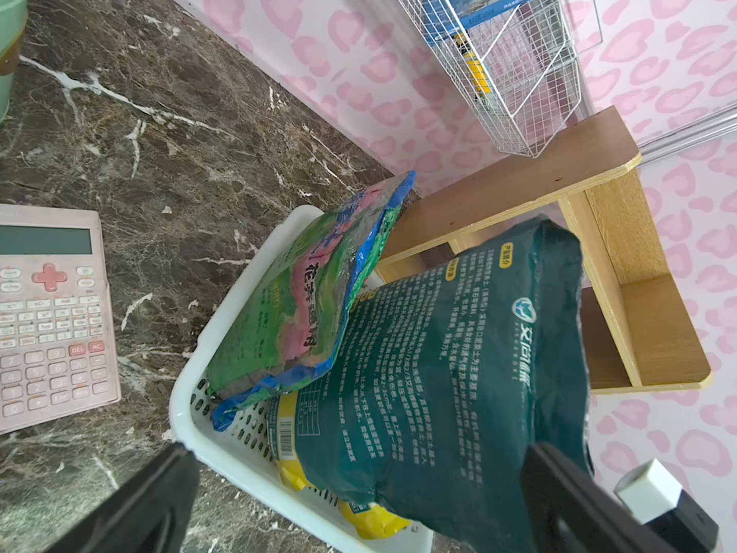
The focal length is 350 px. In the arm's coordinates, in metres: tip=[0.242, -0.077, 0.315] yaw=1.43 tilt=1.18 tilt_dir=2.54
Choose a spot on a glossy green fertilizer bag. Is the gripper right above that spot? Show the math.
Glossy green fertilizer bag: at (454, 382)
Going straight down, the gripper lands at: (82, 468)
Gap right in the image: about 0.101 m
Gap up in the image: about 0.038 m
Image right, in the arm's axes = (cos(yaw), sin(yaw)) = (cos(1.43), sin(1.43)) = (0.140, 0.990)
Image up, in the arm's axes = (-sin(yaw), cos(yaw)) = (-0.990, 0.140)
Move = gap right * image right + gap up * image up = 0.101 * (0.140, 0.990) + 0.038 * (-0.990, 0.140) = (-0.023, 0.105) m
Goal = tip + move = (0.242, -0.077) + (-0.023, 0.105) = (0.219, 0.028) m
Distance to move = sqrt((-0.023)^2 + 0.105^2) = 0.107 m
Lined up (within 0.02 m)? 0.107 >= 0.02, so no
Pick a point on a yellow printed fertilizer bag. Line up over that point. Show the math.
Yellow printed fertilizer bag: at (375, 524)
Going straight down, the gripper lands at: (82, 468)
Gap right in the image: about 0.234 m
Gap up in the image: about -0.046 m
Image right, in the arm's axes = (cos(yaw), sin(yaw)) = (cos(1.43), sin(1.43)) = (0.140, 0.990)
Image up, in the arm's axes = (-sin(yaw), cos(yaw)) = (-0.990, 0.140)
Move = gap right * image right + gap up * image up = 0.234 * (0.140, 0.990) + (-0.046) * (-0.990, 0.140) = (0.078, 0.225) m
Goal = tip + move = (0.242, -0.077) + (0.078, 0.225) = (0.320, 0.148) m
Distance to move = sqrt(0.078^2 + 0.225^2) = 0.238 m
Lined up before moving (within 0.02 m)? 0.238 >= 0.02, so no
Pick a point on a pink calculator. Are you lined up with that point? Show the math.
Pink calculator: at (49, 375)
Going straight down, the gripper lands at: (82, 468)
Gap right in the image: about -0.045 m
Gap up in the image: about 0.058 m
Image right, in the arm's axes = (cos(yaw), sin(yaw)) = (cos(1.43), sin(1.43)) = (0.140, 0.990)
Image up, in the arm's axes = (-sin(yaw), cos(yaw)) = (-0.990, 0.140)
Move = gap right * image right + gap up * image up = -0.045 * (0.140, 0.990) + 0.058 * (-0.990, 0.140) = (-0.064, -0.036) m
Goal = tip + move = (0.242, -0.077) + (-0.064, -0.036) = (0.178, -0.113) m
Distance to move = sqrt((-0.064)^2 + (-0.036)^2) = 0.073 m
Lined up (within 0.02 m)? 0.073 >= 0.02, so no
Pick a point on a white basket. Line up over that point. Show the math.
White basket: at (409, 547)
Going straight down, the gripper lands at: (82, 468)
Gap right in the image: about 0.296 m
Gap up in the image: about -0.070 m
Image right, in the arm's axes = (cos(yaw), sin(yaw)) = (cos(1.43), sin(1.43)) = (0.140, 0.990)
Image up, in the arm's axes = (-sin(yaw), cos(yaw)) = (-0.990, 0.140)
Move = gap right * image right + gap up * image up = 0.296 * (0.140, 0.990) + (-0.070) * (-0.990, 0.140) = (0.111, 0.283) m
Goal = tip + move = (0.242, -0.077) + (0.111, 0.283) = (0.353, 0.206) m
Distance to move = sqrt(0.111^2 + 0.283^2) = 0.304 m
Lined up before moving (within 0.02 m)? 0.304 >= 0.02, so no
